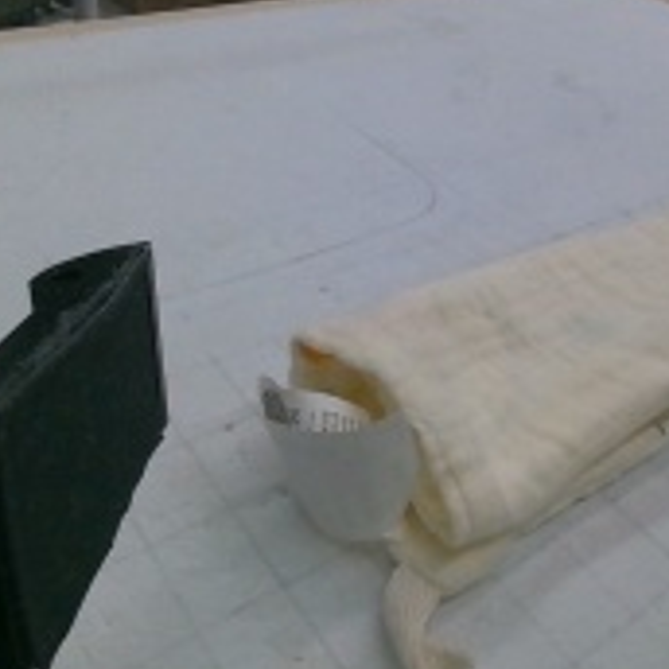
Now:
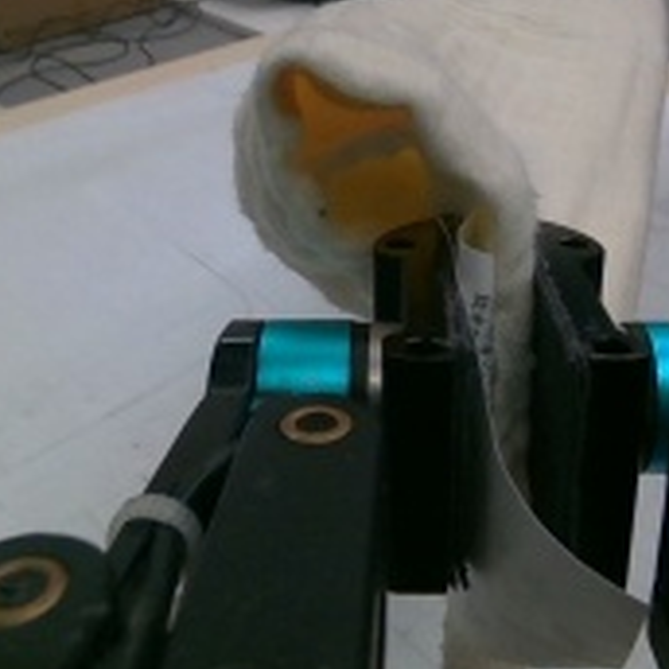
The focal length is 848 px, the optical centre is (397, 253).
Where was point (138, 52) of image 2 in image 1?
hidden
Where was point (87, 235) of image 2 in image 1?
[270, 110]
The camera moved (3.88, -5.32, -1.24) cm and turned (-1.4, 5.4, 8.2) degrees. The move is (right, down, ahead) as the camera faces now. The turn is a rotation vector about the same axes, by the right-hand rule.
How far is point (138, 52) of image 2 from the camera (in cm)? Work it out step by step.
Match in image 1: hidden, so can't triangulate
Estimated depth ~ 229.4 cm
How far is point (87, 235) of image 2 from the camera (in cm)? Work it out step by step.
Match in image 1: (270, 110)
Lens distortion: small
With the camera's turn undone = (270, 110) rotated by (1.4, -5.4, -8.2) degrees = (165, 111)
Disparity in y = 111 - 235 = -124 px
Pixels from centre = 111 - 253 = -142 px
Depth = (focal length * move down - pixels from centre * move ahead) / disparity = (848 * (-5.32) - (-142) * (-1.24)) / (-124) = (-4511.36 - 176.08) / (-124) = -4687.44 / (-124) = 37.8 cm
